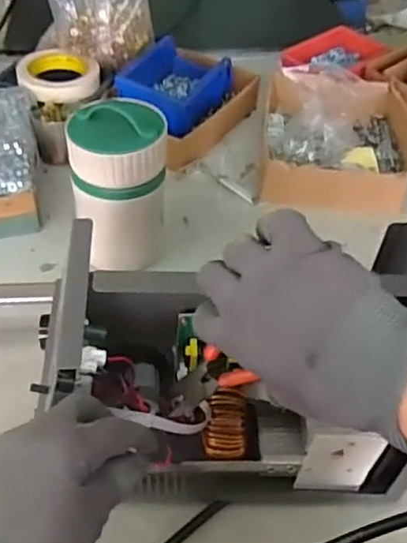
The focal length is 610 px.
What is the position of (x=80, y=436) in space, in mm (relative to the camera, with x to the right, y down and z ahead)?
(-64, 86, 311)

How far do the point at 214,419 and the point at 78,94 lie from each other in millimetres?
525

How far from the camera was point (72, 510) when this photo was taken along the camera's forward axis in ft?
0.964

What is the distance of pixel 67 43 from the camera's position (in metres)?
0.849

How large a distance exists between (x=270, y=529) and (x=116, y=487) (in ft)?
0.616

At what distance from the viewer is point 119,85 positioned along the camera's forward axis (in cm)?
78.7

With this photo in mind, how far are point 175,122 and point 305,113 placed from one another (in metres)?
0.175

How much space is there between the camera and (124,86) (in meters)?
0.785

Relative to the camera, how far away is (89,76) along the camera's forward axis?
837 mm

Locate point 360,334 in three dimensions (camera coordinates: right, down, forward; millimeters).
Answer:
(75, 31, 302)

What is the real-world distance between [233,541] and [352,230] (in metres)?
0.427

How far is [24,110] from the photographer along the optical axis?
766 mm

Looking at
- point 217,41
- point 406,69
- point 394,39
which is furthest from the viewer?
point 394,39

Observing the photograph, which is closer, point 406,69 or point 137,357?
point 137,357

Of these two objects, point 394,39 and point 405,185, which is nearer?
point 405,185

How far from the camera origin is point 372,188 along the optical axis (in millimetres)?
749

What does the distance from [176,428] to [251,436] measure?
0.072 m

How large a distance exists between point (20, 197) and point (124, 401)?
328 mm

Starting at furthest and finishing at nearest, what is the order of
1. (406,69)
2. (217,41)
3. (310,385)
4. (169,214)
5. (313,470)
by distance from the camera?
(217,41)
(406,69)
(169,214)
(313,470)
(310,385)

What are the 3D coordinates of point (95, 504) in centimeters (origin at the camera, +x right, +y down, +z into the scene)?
(-5.7, 12.3, 31.3)

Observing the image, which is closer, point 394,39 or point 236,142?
point 236,142

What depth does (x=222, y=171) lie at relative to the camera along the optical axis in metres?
0.805

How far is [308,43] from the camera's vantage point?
3.199 ft
